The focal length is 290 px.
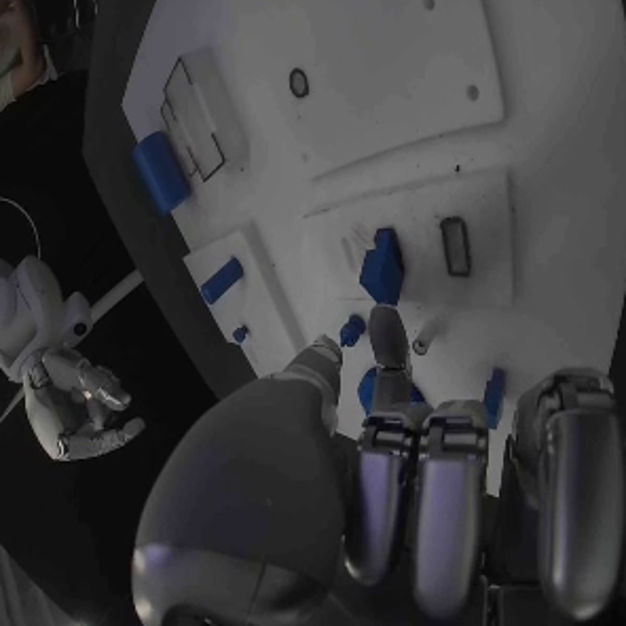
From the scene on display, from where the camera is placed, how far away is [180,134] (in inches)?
8.46

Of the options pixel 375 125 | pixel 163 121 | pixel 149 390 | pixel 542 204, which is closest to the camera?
pixel 542 204

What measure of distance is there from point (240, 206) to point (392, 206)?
0.459 feet

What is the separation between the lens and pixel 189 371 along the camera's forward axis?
5.063ft

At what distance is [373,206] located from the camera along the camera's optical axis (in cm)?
14.3

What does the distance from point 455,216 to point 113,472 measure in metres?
1.580

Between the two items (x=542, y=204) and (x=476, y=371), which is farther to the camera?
(x=476, y=371)

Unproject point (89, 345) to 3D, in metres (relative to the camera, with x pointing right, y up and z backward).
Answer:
(-1.097, -0.082, -1.176)

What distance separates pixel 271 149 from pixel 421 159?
0.099 metres

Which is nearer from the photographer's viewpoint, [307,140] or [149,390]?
[307,140]

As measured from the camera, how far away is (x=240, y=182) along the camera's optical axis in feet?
0.712

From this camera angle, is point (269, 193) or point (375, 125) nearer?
point (375, 125)

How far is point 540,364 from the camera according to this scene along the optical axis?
12.2 centimetres

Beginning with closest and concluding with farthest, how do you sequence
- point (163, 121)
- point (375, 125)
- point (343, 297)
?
point (375, 125), point (343, 297), point (163, 121)

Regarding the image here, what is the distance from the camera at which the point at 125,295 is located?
4.172 feet

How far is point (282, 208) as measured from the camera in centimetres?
20.1

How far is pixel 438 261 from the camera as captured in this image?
133 mm

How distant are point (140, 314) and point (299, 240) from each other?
1.551 m

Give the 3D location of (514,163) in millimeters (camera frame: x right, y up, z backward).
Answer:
(80, 53, -95)

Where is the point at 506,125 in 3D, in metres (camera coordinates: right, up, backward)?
(0.074, 0.063, -0.090)

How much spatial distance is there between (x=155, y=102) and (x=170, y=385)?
1521mm

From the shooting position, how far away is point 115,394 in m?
0.268

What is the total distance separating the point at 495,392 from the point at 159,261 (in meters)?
0.511
